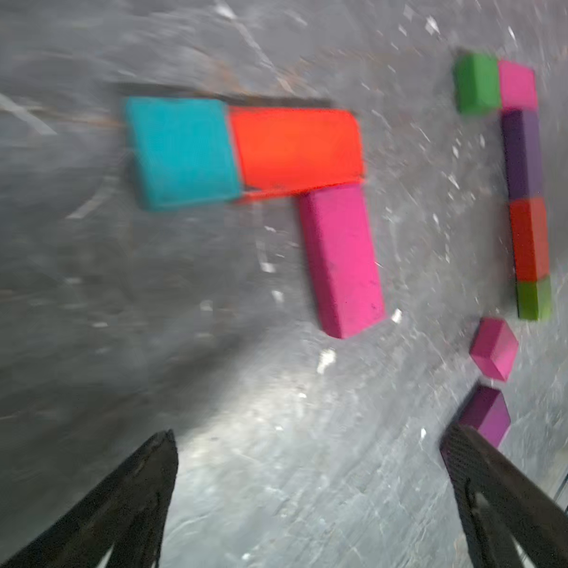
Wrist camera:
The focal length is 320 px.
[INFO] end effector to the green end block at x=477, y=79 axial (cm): 16.5
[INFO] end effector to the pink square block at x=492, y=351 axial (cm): 10.5
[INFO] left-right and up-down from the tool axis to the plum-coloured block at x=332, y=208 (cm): right: 0.8, up: 5.0
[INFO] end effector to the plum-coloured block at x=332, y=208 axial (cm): 7.0
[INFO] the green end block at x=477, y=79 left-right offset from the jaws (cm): right: 10.3
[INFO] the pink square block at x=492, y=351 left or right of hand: right
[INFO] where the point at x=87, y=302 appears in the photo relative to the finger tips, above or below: above
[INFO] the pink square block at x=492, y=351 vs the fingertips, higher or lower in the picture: higher
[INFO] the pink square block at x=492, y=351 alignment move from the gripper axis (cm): right: 12.0, down: 5.3
